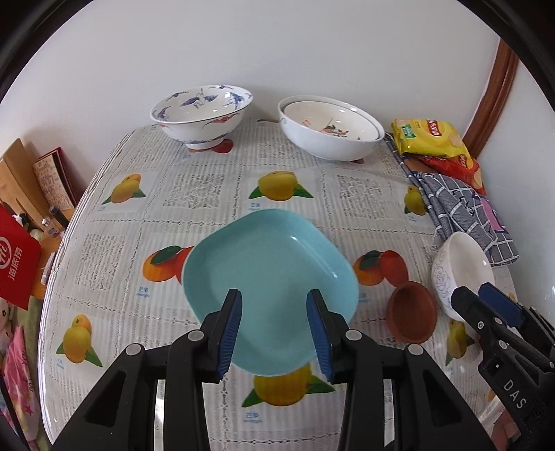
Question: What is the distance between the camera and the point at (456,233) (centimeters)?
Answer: 20.5 cm

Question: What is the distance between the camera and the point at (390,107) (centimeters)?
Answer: 39.5 cm

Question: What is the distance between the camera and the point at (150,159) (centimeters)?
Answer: 31.8 cm

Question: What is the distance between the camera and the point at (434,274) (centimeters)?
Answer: 20.7 cm

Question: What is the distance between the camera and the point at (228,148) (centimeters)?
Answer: 34.4 cm

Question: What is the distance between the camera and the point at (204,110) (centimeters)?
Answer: 36.0 cm

